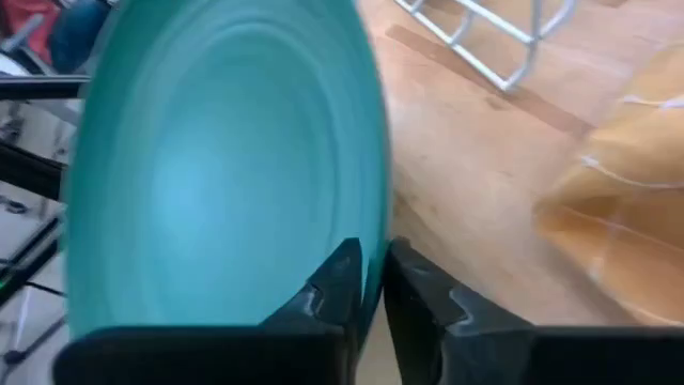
Q: which way to slide the yellow cloth @ (611, 208) so it lines up with the gripper, left or right in the photo? Format: JSON
A: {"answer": "left"}
Q: Determine whether the teal plate @ (229, 174) lies to the right or left of the gripper in image coordinates. Format: JSON
A: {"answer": "left"}
Q: Does a forward translation of 5.4 cm carry the gripper's fingertips past the point level with the teal plate @ (229, 174)? Format: JSON
A: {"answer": false}
Q: Will moving the gripper forward by 5 cm overshoot the yellow cloth @ (611, 208) at the fingertips? Format: JSON
A: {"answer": true}
